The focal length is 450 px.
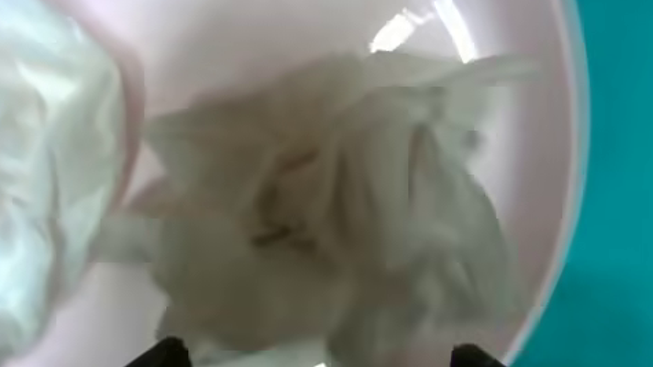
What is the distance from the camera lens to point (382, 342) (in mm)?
120

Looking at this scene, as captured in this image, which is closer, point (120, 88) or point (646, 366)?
point (120, 88)

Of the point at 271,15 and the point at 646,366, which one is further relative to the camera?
the point at 646,366

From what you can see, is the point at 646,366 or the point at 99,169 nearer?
the point at 99,169

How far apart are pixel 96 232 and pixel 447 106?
9.4 cm

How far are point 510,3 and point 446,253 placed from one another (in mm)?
63

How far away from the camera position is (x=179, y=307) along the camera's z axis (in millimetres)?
115

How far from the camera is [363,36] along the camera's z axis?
0.111 metres

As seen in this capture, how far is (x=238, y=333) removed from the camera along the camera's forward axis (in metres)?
0.116

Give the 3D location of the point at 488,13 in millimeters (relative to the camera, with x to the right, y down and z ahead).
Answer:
(39, -41, 109)

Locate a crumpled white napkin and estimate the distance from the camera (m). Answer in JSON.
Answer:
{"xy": [348, 216], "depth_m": 0.113}

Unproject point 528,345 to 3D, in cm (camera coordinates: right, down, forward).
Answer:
(5.8, 4.7, 12.7)

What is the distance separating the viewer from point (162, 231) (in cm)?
11.3

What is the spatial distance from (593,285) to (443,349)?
0.152 ft

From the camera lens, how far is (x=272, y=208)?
11.4cm

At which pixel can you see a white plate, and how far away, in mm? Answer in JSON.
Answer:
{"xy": [292, 10], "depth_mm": 109}

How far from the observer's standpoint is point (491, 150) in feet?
0.385

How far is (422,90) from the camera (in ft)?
0.367

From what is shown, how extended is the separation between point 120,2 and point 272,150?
0.161 feet
